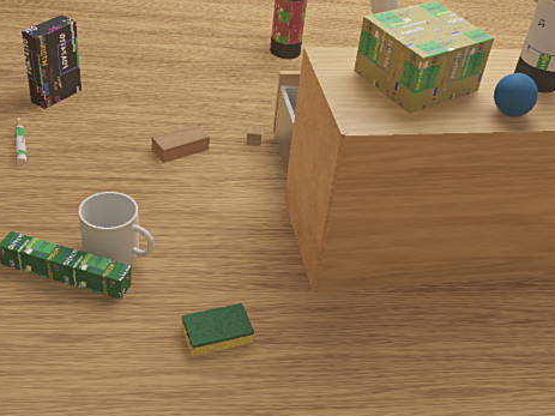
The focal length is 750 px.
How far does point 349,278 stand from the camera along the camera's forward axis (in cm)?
123.5

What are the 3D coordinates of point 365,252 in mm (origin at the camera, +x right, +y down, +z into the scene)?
(141, 71, 1200)

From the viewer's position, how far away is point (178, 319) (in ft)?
3.85

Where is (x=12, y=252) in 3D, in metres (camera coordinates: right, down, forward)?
(-0.409, 0.069, 1.200)

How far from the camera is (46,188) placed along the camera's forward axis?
137.9 cm

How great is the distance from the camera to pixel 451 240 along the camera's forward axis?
122.1 cm

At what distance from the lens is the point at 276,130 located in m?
1.54

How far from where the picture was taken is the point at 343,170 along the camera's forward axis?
3.537 feet

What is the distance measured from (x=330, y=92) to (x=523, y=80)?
0.28m

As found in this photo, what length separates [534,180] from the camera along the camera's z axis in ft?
3.82

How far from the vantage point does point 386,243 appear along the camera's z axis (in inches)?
47.11

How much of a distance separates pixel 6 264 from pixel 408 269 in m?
0.65

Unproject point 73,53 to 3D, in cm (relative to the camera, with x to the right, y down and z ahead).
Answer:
(-41.0, -31.3, 156.1)

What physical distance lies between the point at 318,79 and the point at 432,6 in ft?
0.72

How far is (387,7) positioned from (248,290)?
750mm

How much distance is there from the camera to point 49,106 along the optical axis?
1.57 metres
